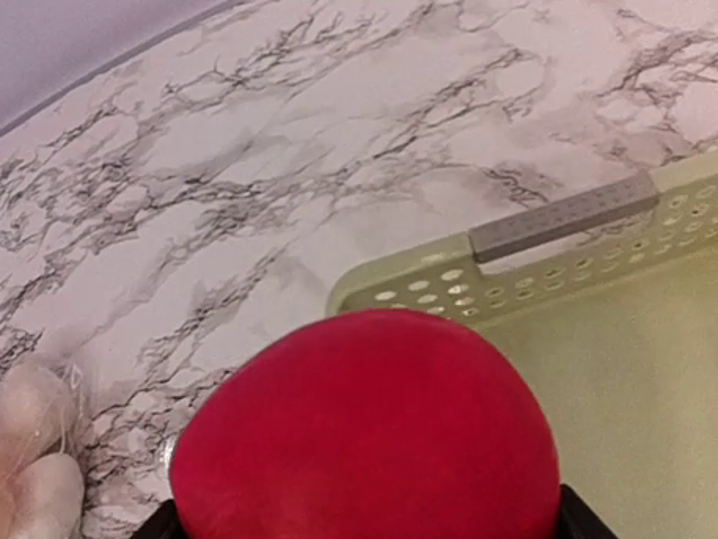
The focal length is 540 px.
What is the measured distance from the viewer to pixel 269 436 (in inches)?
3.02

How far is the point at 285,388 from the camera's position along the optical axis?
0.083 m

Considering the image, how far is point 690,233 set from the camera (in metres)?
0.230

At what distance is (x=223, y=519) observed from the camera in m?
0.073

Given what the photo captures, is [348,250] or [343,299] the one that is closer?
[343,299]

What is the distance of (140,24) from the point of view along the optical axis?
1.620 feet

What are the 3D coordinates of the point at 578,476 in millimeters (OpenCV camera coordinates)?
(107, 102, 237)

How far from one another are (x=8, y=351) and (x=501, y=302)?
410 millimetres

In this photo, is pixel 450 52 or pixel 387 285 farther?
pixel 450 52

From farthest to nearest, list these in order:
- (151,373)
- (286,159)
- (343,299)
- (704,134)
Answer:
(286,159) → (151,373) → (704,134) → (343,299)

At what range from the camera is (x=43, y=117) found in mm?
519

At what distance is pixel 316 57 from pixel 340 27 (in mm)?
33

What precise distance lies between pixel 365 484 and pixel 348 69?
358mm

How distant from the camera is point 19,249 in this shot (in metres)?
0.448

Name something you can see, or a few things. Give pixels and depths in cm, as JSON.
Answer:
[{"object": "red fruit", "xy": [368, 475], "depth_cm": 7.1}, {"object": "basket", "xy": [679, 398], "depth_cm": 23.2}]

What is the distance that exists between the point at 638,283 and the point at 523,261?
8.4 cm

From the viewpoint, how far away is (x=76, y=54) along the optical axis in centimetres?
50.8

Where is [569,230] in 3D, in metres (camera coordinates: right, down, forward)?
(0.085, -0.015, 0.207)
